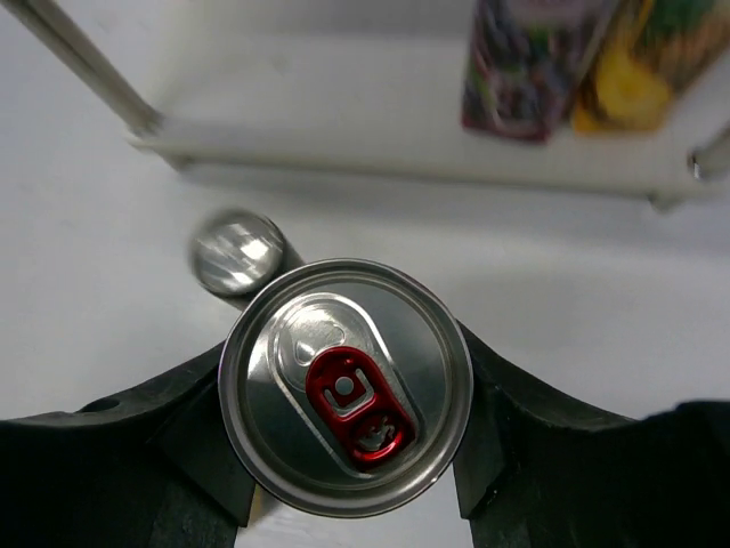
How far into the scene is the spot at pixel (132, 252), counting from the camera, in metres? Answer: Roughly 0.417 m
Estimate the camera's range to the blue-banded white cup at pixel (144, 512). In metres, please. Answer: I can't spot any blue-banded white cup.
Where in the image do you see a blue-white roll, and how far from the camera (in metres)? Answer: No blue-white roll in view, so I can't say.
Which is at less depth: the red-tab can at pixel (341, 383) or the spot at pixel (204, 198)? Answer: The red-tab can at pixel (341, 383)
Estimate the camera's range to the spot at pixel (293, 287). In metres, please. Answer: Roughly 0.102 m
